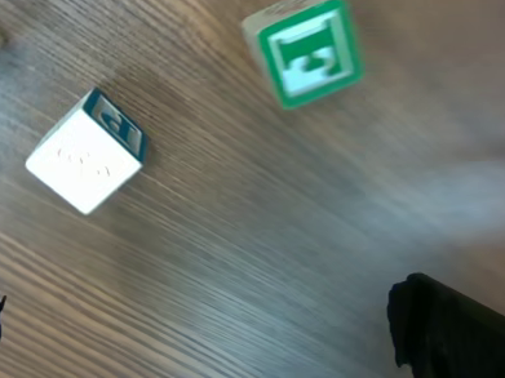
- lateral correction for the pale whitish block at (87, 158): left
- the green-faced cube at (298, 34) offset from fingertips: right 0.032 m, up 0.046 m and forward 0.065 m
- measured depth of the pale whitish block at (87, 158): 0.148 m
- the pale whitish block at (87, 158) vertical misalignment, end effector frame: up 0.003 m
